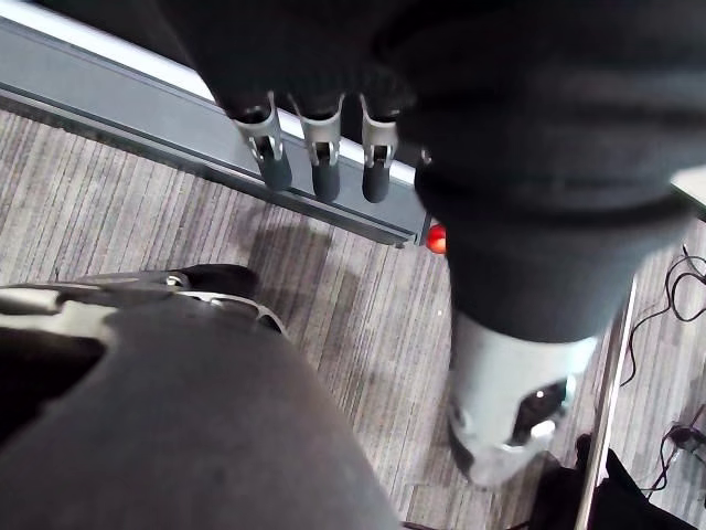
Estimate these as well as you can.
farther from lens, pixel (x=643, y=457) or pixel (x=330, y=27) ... pixel (x=643, y=457)
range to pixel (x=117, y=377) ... 96 millimeters
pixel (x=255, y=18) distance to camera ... 64 millimeters
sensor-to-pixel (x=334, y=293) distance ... 608 millimeters
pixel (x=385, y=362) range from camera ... 635 millimeters
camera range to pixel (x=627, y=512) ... 607 millimeters
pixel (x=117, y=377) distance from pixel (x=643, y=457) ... 1150 millimeters
